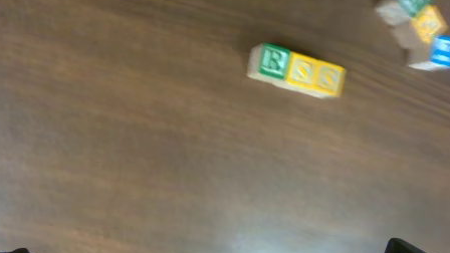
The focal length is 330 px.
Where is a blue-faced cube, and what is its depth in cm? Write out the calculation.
Pixel: (435, 57)
Endpoints: (433, 40), (433, 69)
Span in the image = 69 − 40 = 29 px
Real span ≈ 3.2 cm
Distance = focal length × real span / span in the image = 330 × 3.2 / 29 = 36.4 cm
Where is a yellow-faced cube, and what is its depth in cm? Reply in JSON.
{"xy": [428, 23], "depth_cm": 35.1}
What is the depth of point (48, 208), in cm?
31.8
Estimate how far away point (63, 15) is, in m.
0.303
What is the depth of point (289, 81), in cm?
32.5
